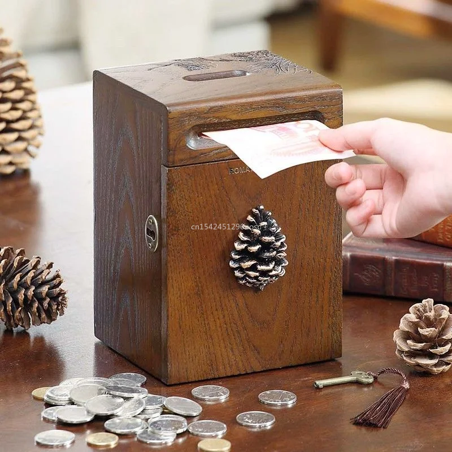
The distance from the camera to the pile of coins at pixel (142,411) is 985 millimeters.
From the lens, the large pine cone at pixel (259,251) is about 1018 millimeters away.
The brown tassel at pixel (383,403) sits 998 millimeters from the camera.
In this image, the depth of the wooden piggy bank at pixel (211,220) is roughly 1004 millimeters.
